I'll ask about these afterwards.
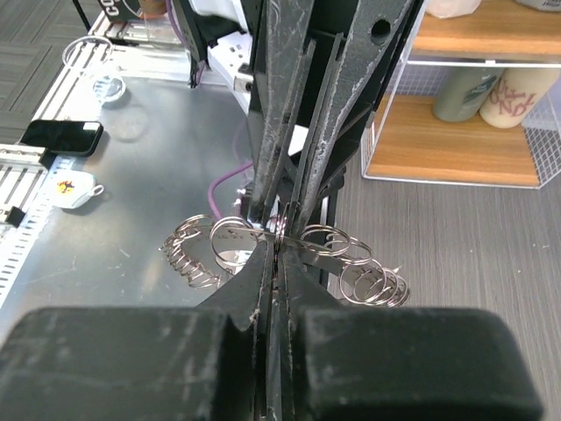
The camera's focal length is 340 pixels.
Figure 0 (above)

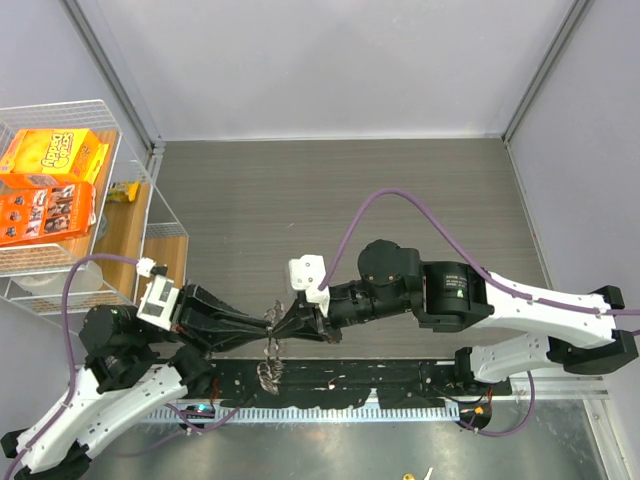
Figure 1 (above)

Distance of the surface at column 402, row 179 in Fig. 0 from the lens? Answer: 0.589 m
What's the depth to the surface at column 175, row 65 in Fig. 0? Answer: 0.721 m
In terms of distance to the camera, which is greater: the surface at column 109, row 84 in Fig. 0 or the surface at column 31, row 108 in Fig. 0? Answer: the surface at column 31, row 108 in Fig. 0
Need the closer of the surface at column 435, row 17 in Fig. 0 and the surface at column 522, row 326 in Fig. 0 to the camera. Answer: the surface at column 435, row 17 in Fig. 0
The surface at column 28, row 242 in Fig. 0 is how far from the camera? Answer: 0.545 m
